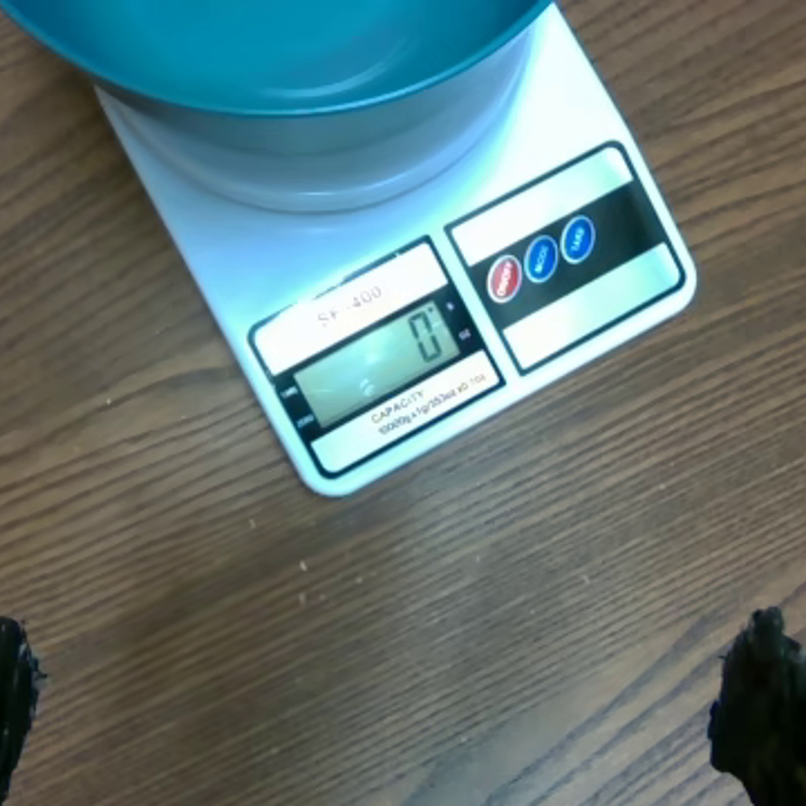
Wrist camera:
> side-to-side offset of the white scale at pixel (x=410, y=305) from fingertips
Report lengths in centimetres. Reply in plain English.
It comes to 0.7 cm right.
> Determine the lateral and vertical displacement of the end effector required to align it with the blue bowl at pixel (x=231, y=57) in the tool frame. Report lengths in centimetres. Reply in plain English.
The move is 4.6 cm left and 7.0 cm up.
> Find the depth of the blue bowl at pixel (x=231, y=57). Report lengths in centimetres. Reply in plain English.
21.4 cm from the camera.
